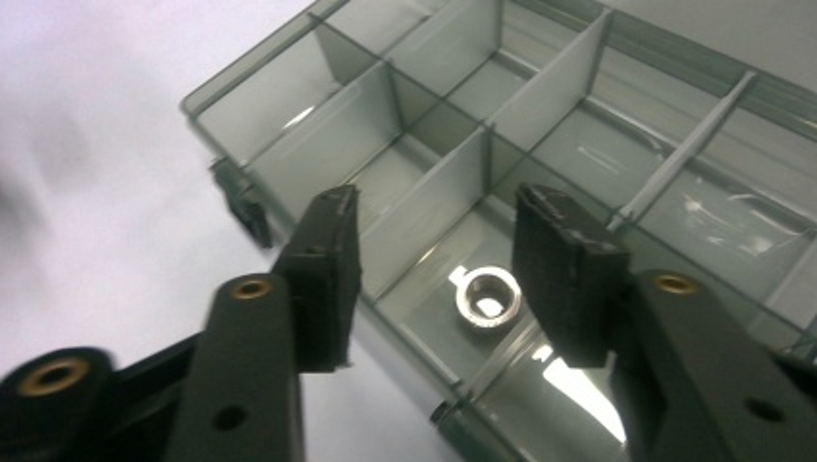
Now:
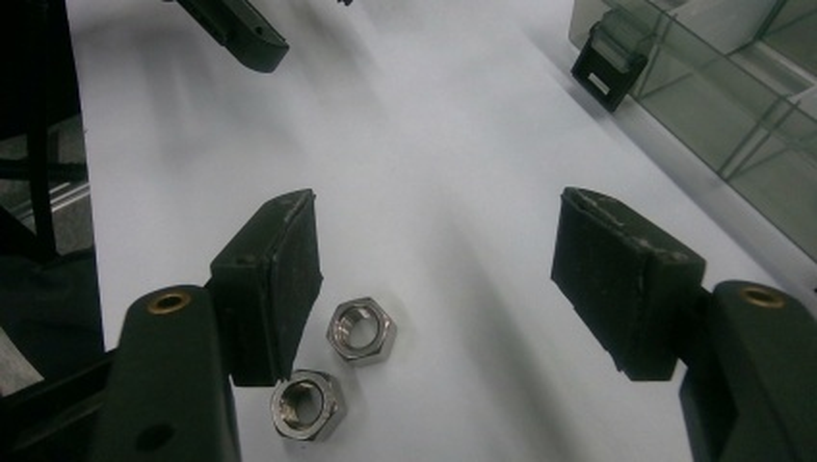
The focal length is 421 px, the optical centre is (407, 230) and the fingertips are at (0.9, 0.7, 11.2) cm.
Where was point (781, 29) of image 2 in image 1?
[418, 121]
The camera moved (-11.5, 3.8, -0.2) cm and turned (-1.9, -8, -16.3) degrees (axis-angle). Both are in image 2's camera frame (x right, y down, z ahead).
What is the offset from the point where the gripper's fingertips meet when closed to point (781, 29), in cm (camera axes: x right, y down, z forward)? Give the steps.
Match in image 1: (418, 121)
Lens distortion: small
With the camera's turn undone = (418, 121) rotated by (1.9, 8, 16.3) degrees = (510, 120)
Parallax in x = 510 - 781 = -271 px
Pixels from centre = 510 - 407 = 103 px
Depth = (focal length · move right - pixels from centre · move ahead) / parallax = (421 · (-11.5) - 103 · (-0.2)) / (-271) = (-4841.5 - (-20.6)) / (-271) = -4820.9 / (-271) = 17.8 cm
Right of the camera = (x - centre x) · depth / focal length = (781 - 407) · 17.8 / 421 = 15.8 cm
Down from the camera = (y - centre y) · depth / focal length = (29 - 230) · 17.8 / 421 = -8.5 cm
Offset = (right, down, depth) - fingertips = (15.8, -8.5, 17.8) - (0.9, 0.7, 11.2) = (14.9, -9.2, 6.6) cm
If I closed now, would that point be between the fingertips? no
